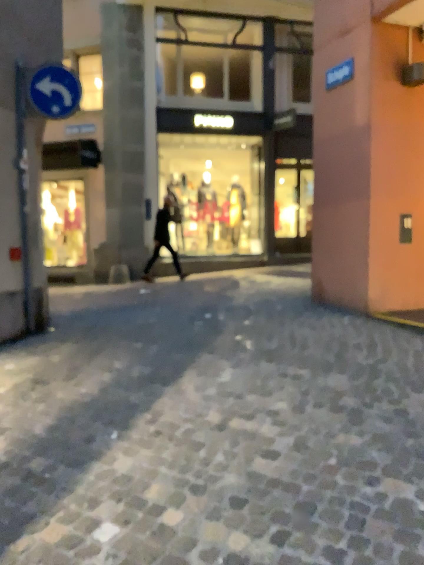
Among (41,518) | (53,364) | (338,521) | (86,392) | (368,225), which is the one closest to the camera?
(338,521)

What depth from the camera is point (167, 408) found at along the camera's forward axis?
9.58 feet

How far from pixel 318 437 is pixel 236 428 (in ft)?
1.46

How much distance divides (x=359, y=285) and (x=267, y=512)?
130 inches

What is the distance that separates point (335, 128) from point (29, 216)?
3.28m

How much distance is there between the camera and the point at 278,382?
10.6 ft

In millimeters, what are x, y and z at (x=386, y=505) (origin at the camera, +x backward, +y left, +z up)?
(-1895, -700, -916)

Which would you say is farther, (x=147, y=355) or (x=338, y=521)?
(x=147, y=355)

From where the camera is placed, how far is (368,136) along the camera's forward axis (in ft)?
15.3

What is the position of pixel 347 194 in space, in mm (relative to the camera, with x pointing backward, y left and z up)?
(-4918, -1406, 851)

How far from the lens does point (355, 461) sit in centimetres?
221

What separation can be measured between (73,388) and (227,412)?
1.20 meters

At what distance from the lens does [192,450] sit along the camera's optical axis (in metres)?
2.41

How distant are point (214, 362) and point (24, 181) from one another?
268 cm

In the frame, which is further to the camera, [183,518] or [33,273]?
[33,273]

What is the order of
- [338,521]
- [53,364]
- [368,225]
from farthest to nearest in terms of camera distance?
[368,225]
[53,364]
[338,521]

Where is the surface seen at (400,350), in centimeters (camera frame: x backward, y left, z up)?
(-367, -146, -58)

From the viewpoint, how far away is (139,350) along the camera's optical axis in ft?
13.4

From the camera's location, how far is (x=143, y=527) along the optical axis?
1.88 metres

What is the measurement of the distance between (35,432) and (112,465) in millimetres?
676

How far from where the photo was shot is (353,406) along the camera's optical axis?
109 inches

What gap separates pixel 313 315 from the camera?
479 cm
